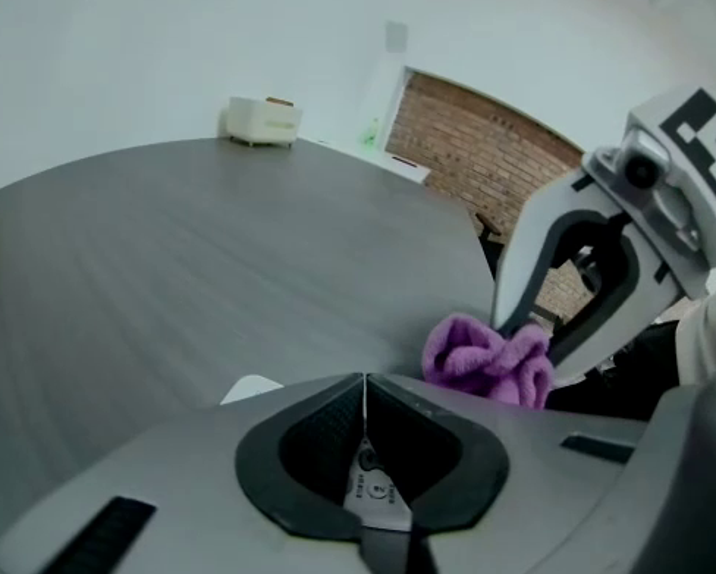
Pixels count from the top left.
| d(the cloth @ 486,358, the white box @ 263,121) | 27 in |
| camera range to the white box @ 263,121 | 19 in |
| distance from camera to the cloth @ 486,358 | 4 in |
| relative depth the point at 520,173 wrt the point at 408,369 | 44 in |
| range delta the point at 316,77 minus the point at 534,238 | 24 in |
